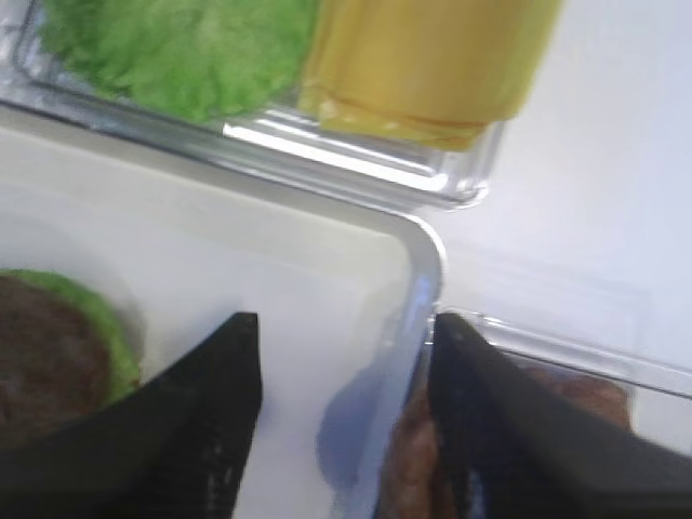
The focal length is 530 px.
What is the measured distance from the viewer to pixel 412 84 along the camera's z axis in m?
0.23

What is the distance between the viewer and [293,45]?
24.3cm

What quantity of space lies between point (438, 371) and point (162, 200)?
20.4 cm

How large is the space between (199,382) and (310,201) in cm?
19.3

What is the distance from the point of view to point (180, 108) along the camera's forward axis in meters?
0.23

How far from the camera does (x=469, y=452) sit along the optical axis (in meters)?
0.09

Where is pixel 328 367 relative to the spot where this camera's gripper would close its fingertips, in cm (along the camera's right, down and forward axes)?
(-1.1, 4.0, 15.5)

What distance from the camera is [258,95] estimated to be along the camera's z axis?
0.24 m

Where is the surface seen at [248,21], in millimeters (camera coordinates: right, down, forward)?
(-45, -100, 239)

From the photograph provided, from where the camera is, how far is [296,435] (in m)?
0.28

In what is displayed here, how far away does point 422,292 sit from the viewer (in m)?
0.27

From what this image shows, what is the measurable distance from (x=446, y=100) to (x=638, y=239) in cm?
14.4

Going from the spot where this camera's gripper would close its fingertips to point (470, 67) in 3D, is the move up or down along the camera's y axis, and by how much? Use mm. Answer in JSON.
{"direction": "up", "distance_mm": 97}

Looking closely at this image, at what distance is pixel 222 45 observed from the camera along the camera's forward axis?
0.24 m

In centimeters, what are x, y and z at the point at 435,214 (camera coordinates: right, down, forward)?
(4.6, -1.5, 28.1)

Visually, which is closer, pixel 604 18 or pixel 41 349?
pixel 41 349

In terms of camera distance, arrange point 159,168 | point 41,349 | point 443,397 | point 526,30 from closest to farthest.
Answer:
point 443,397 → point 526,30 → point 41,349 → point 159,168

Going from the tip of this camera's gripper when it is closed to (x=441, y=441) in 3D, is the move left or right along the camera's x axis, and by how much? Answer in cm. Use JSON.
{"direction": "right", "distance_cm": 2.0}

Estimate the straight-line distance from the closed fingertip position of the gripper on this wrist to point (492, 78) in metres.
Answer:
0.14

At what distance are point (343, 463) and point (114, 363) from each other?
125 mm

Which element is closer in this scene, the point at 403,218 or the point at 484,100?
the point at 484,100

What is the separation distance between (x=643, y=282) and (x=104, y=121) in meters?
0.28

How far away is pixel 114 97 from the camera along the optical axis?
0.744 feet

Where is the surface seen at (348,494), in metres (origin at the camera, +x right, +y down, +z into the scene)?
(0.000, 0.131, 0.277)

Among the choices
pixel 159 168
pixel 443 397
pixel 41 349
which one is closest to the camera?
pixel 443 397

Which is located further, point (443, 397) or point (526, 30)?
point (526, 30)

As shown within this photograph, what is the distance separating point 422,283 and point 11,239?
0.689 ft
